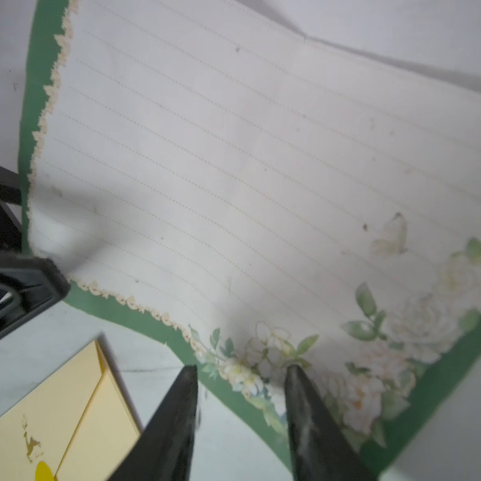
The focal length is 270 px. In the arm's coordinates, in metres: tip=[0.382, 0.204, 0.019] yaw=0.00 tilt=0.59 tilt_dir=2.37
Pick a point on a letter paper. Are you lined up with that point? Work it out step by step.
Letter paper: pixel (239, 166)
Spot straight below the gripper: (253, 369)
Offset right in the picture ≈ -0.004 m
Offset up in the picture ≈ 0.072 m
Picture right, in the arm's axes = (cos(yaw), sin(yaw)) = (cos(0.00), sin(0.00)) = (1.000, 0.000)
Picture up, in the arm's axes = (-sin(yaw), cos(yaw)) = (0.000, 1.000)
Move = offset right * picture right + offset up * picture up = -0.004 * (1.000, 0.000) + 0.072 * (0.000, 1.000) = (-0.004, 0.072) m
New position = tip + move = (0.382, 0.204) + (-0.004, 0.072) = (0.378, 0.276) m
Length of the move = sqrt((-0.004)^2 + 0.072^2) = 0.072 m
Lined up (within 0.02 m)? 0.072 >= 0.02, so no
